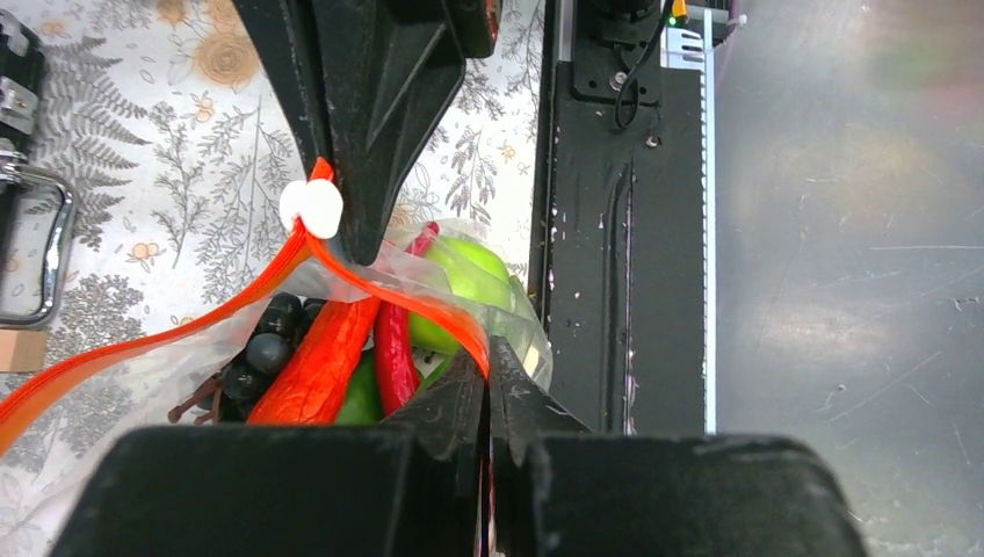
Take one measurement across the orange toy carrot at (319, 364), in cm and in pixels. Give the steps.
Real size ≈ 2.8 cm
Edges: (297, 349), (348, 384)
Size in the image = √((348 - 297)² + (384 - 349)²) = 62 px
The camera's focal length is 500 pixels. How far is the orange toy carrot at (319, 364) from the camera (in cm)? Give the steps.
Distance from the camera = focal length × real size / size in the image = 500 × 2.8 / 62 = 22.6 cm
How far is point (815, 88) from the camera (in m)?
0.414
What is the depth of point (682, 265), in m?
0.377
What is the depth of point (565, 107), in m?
0.387
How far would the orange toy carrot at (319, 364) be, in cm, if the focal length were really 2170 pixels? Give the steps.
Distance from the camera = focal length × real size / size in the image = 2170 × 2.8 / 62 = 98.0 cm
